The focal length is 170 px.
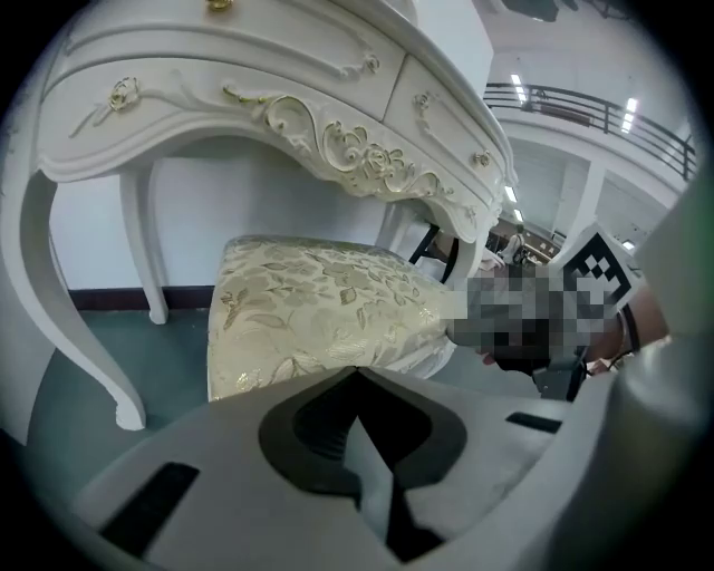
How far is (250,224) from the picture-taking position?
0.479 meters

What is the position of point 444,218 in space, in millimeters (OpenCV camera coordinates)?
(163, -125, 277)

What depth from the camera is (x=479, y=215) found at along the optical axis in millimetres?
295

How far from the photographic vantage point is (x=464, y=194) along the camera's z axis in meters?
0.249

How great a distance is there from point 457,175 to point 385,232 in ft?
1.690

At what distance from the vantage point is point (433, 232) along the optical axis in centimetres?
63.8

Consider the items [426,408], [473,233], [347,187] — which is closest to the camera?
[426,408]

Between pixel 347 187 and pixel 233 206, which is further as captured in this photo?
pixel 233 206

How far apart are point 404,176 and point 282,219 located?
1.531ft

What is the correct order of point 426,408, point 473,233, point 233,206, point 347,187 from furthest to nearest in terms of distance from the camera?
point 233,206 → point 473,233 → point 347,187 → point 426,408

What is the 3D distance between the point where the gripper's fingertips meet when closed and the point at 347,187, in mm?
166

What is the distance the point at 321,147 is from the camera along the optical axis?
0.406ft

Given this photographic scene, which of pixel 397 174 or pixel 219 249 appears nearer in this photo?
pixel 397 174

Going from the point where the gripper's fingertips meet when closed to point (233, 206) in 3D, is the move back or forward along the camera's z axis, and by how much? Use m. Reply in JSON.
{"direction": "forward", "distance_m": 0.311}

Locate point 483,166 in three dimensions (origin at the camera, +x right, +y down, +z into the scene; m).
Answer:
(0.233, -0.218, 0.225)

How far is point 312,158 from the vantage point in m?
0.127

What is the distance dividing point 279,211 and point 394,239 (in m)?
0.463

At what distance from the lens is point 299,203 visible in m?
0.521

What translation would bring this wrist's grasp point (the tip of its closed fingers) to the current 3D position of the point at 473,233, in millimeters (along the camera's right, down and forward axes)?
(252, -169, 209)

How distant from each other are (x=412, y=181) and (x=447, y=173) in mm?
81

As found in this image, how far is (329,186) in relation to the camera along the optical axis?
0.536 metres

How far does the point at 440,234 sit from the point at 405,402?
2.282ft

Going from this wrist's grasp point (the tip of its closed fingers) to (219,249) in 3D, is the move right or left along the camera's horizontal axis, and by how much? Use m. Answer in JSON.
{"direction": "left", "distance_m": 0.458}

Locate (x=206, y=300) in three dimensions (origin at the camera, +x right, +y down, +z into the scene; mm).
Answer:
(-573, 56, 526)

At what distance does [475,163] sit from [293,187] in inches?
19.53

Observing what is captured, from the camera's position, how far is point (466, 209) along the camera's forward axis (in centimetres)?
27.0
